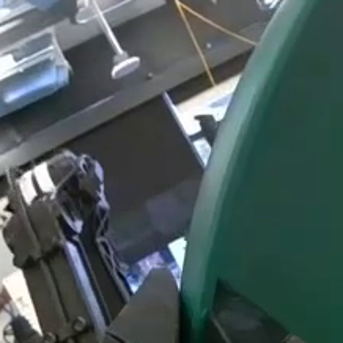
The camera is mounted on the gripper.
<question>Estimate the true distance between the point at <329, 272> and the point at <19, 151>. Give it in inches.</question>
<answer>158.1 in.</answer>
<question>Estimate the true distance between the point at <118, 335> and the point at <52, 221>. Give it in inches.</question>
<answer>12.0 in.</answer>
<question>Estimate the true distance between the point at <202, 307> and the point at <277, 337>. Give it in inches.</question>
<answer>0.6 in.</answer>
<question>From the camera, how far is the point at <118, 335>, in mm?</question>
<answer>73 mm.</answer>
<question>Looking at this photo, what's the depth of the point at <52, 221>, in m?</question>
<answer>0.366 m.</answer>
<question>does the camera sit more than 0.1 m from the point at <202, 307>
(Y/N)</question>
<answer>N.</answer>
